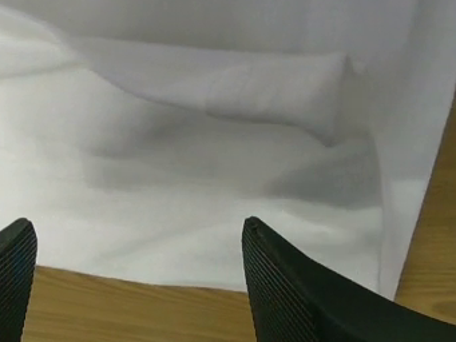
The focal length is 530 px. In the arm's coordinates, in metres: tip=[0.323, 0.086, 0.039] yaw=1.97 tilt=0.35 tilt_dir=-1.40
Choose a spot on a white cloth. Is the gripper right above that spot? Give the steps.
White cloth: at (137, 43)
Where the gripper would land: (168, 159)
Offset right in the picture ≈ -0.008 m
Offset up in the picture ≈ 0.042 m
Picture right, in the arm's axes = (cos(yaw), sin(yaw)) = (cos(1.97), sin(1.97)) = (-0.389, 0.921)
Picture up, in the arm's axes = (-sin(yaw), cos(yaw)) = (-0.921, -0.389)
Move = offset right × picture right + offset up × picture up = -0.008 × (-0.389, 0.921) + 0.042 × (-0.921, -0.389) = (-0.036, -0.024) m
New position = tip + move = (0.323, 0.086) + (-0.036, -0.024) = (0.287, 0.062) m
Distance to move = √((-0.036)² + (-0.024)²) = 0.043 m
Lined up (within 0.02 m)? 0.043 ≥ 0.02, so no
